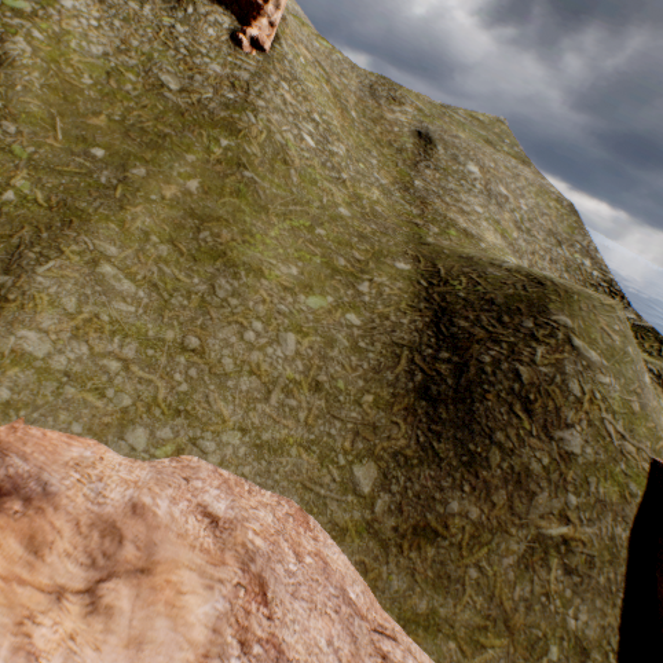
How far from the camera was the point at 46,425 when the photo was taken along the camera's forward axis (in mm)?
15610

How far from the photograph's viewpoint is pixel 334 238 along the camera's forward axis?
30768 mm

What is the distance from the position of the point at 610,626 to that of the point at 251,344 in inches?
813

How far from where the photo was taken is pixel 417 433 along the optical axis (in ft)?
73.9

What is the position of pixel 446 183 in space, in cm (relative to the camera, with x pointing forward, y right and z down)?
(4770, 1216, -1596)

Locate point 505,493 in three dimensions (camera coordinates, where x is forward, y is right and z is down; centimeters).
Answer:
(2173, 802, 748)

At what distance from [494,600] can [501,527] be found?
9.55ft

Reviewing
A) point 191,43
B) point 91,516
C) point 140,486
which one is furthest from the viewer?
point 191,43

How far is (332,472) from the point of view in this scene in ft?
67.2

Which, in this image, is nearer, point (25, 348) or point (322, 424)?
point (25, 348)

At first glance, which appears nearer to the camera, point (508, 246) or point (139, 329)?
point (139, 329)

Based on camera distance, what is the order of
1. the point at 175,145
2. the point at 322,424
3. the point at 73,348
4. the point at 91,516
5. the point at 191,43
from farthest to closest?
the point at 191,43 > the point at 175,145 > the point at 322,424 > the point at 73,348 > the point at 91,516

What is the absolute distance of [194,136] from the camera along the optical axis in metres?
29.4

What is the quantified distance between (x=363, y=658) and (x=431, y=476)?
8.04m

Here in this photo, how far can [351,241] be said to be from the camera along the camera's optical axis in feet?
104

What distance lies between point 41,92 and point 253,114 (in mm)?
14473

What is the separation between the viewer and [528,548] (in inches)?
836

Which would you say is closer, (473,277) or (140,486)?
(140,486)

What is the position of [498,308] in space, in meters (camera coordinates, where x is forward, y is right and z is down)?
(27.37, 9.93, -1.44)

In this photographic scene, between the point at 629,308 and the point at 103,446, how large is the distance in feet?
177

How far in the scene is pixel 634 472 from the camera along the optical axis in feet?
80.9

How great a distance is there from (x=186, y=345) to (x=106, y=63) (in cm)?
2412

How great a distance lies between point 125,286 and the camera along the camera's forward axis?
20.5 m
